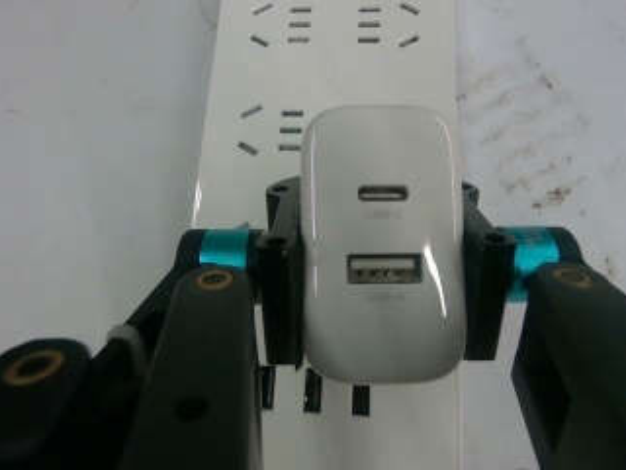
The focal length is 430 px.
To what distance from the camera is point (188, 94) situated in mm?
187

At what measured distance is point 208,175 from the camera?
0.145m

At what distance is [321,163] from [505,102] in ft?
0.379

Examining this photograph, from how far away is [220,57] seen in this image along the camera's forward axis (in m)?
0.156

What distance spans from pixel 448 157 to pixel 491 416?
0.100m

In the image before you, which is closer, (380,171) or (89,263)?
(380,171)

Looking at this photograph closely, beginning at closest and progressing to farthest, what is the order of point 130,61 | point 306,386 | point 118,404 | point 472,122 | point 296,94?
point 118,404
point 306,386
point 296,94
point 472,122
point 130,61

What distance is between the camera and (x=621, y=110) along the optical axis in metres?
0.165

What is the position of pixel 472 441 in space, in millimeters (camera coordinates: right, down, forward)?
(55, 71, 144)

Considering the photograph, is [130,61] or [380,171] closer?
[380,171]

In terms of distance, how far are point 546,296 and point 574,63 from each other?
14.9 cm

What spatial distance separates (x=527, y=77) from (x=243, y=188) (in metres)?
0.127

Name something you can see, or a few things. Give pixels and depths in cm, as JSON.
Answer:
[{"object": "white charger", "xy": [384, 243], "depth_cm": 9.0}]

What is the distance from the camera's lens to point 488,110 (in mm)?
171

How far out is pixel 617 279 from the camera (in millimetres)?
151

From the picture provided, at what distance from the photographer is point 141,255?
17.2cm

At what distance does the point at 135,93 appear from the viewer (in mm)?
190

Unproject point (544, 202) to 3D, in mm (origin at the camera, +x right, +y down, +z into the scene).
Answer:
(90, -13, 160)
